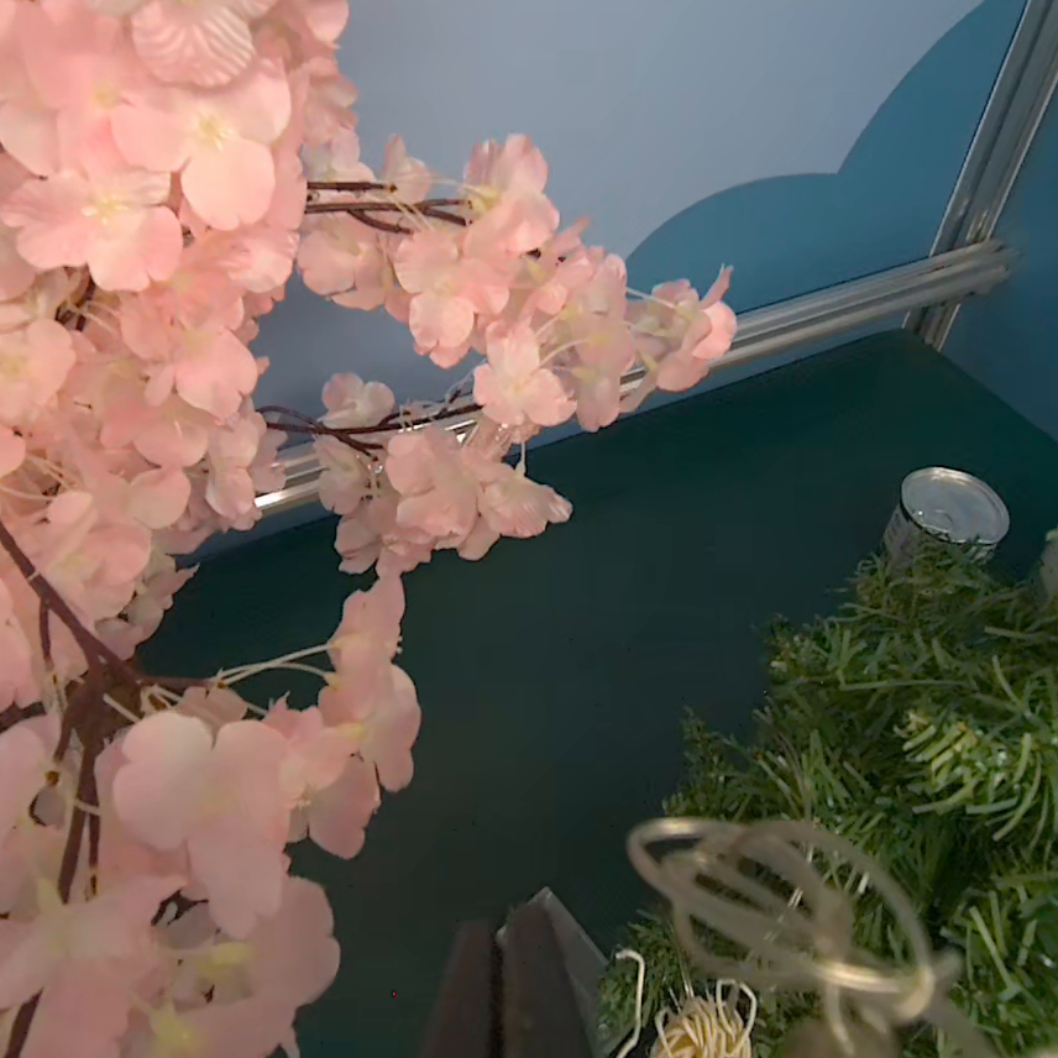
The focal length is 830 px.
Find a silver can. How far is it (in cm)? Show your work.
Pixel: (949, 506)
Edge pixels: (891, 516), (1006, 507)
Size in the image = √((1006 − 891)² + (516 − 507)²) = 115 px
Real size ≈ 8.4 cm
Depth = focal length × real size / size in the image = 830 × 8.4 / 115 = 60.6 cm
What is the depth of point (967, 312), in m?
0.821
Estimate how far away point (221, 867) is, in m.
0.159
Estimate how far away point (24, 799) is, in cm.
16.8
